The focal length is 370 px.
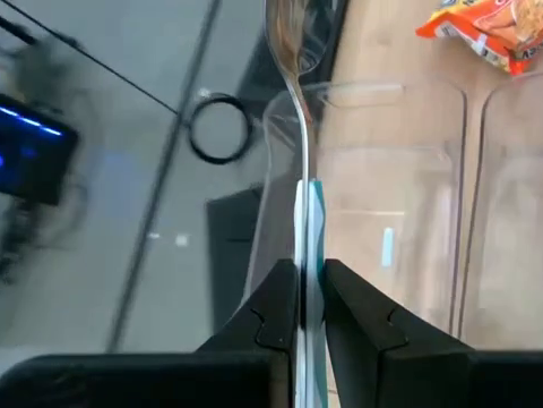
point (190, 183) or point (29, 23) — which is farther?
point (29, 23)

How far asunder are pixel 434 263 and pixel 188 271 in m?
1.344

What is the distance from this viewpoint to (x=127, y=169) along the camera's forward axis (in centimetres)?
193.9

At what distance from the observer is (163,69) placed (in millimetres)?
2006

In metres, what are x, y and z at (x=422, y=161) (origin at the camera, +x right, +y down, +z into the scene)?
(0.153, -0.043, 0.371)

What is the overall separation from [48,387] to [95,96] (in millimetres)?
2551

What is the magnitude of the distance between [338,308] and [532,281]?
11.92 inches

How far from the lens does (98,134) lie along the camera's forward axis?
2.136 meters

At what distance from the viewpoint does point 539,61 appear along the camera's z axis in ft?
1.130

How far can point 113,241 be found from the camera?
1838 mm

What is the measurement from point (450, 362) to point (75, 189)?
2373 millimetres

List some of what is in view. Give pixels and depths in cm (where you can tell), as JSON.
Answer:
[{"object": "metal spoon", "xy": [295, 102]}, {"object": "blue handle", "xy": [317, 232], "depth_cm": 10.0}]

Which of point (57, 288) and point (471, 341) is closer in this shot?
point (471, 341)

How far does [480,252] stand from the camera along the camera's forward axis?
32.5 cm

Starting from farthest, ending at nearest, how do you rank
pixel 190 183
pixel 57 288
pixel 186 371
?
1. pixel 57 288
2. pixel 190 183
3. pixel 186 371

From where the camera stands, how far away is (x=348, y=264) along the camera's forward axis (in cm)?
37.7

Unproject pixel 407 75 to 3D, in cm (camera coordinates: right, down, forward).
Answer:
(15.0, -14.1, 40.3)

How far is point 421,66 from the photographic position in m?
0.398
